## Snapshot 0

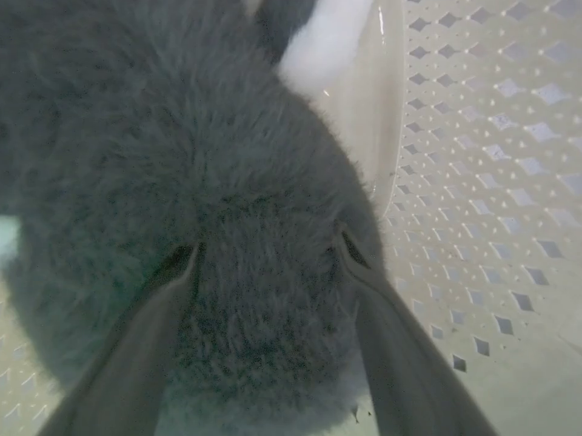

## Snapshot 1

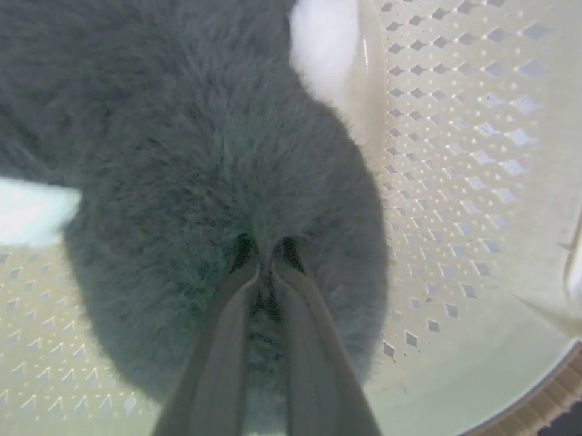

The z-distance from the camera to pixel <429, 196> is 17.9 centimetres.
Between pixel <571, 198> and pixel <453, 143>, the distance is 6.0 centimetres.
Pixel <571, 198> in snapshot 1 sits 11.3 centimetres from the camera.
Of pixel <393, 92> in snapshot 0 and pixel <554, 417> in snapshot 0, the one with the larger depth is pixel <393, 92> in snapshot 0.
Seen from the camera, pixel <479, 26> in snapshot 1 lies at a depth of 12.6 centimetres.
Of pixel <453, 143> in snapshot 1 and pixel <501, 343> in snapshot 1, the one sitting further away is pixel <453, 143> in snapshot 1.
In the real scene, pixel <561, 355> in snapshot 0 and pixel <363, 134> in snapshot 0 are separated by 14.2 centimetres, point to point.
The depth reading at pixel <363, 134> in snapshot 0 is 19.2 centimetres.
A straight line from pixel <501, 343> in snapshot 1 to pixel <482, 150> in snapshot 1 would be 8.9 centimetres long.
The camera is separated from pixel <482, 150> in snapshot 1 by 14.4 centimetres.
